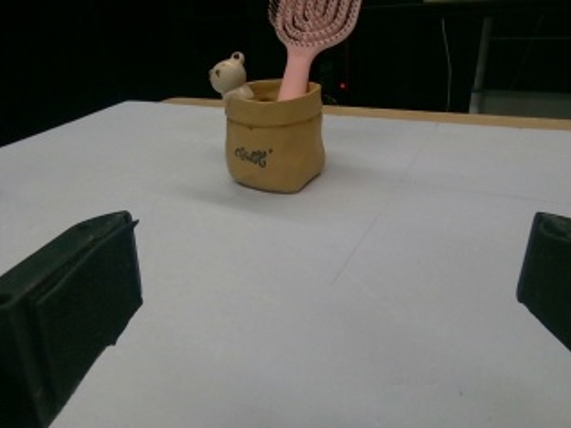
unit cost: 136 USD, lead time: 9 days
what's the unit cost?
The unit cost is 136 USD.
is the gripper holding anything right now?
No, the jaws are open with nothing between them.
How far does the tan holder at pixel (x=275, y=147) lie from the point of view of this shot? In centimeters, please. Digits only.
29.7
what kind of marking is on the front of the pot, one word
Lettering
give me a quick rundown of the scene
A tan sack-shaped pot with a small bear figure on its rim sits on a white surface, with a pink hairbrush standing in it. Two dark gripper jaws are open in the foreground. The background is mostly dark.
